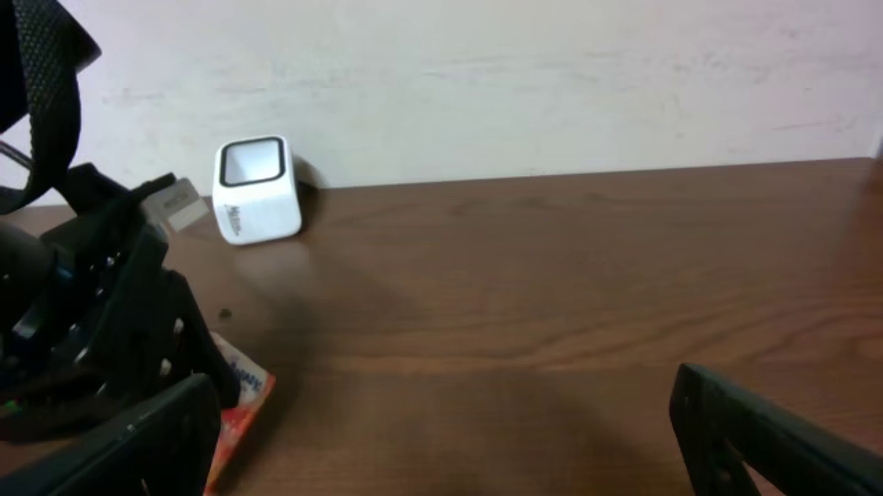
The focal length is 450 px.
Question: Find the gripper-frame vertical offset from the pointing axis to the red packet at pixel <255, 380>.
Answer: Shift 11.0 cm down.

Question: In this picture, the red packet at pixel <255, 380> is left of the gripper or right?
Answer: left

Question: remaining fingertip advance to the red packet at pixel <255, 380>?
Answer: Around 13.3 cm to go.

